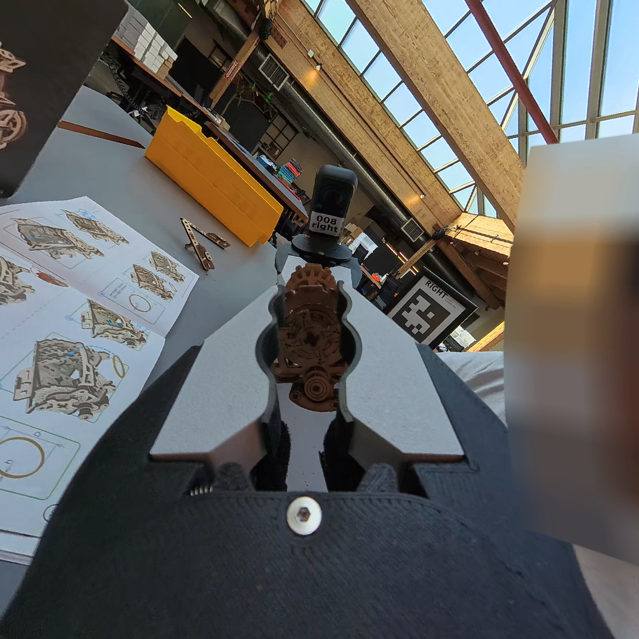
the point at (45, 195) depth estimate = 262 mm.
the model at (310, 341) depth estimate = 155 mm.
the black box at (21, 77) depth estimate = 167 mm.
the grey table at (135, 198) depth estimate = 399 mm.
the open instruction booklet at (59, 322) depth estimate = 172 mm.
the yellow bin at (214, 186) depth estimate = 586 mm.
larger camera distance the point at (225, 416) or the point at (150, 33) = The point at (150, 33).
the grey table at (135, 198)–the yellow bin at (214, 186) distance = 217 mm.
